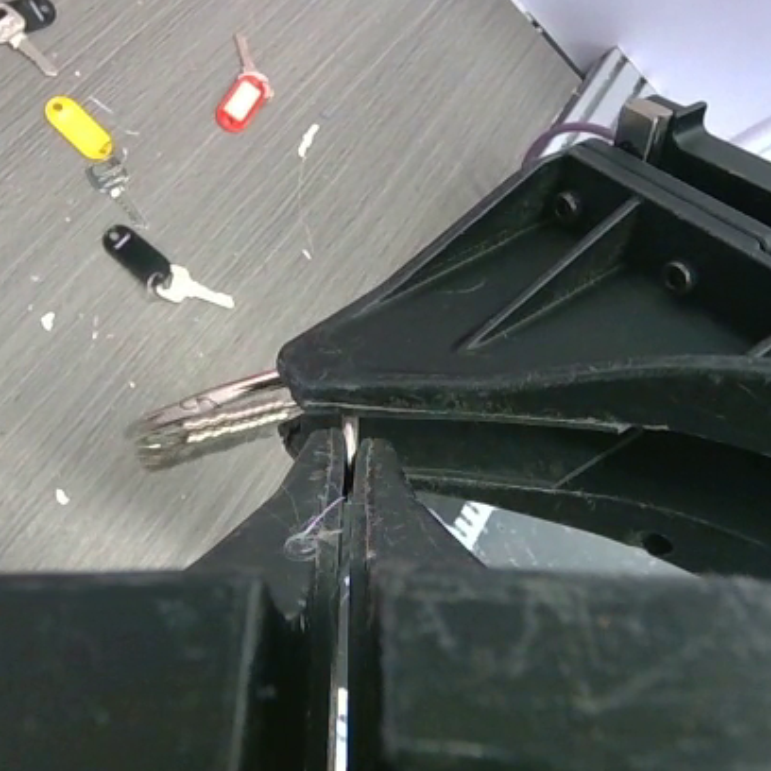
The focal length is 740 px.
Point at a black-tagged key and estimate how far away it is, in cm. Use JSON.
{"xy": [146, 263], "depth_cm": 48.0}
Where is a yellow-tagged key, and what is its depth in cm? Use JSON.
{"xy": [70, 118], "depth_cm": 47.8}
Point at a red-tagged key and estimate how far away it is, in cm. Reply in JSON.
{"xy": [250, 93], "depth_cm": 54.0}
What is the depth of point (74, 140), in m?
0.48
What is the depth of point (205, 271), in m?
0.50
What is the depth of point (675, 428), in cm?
12.8
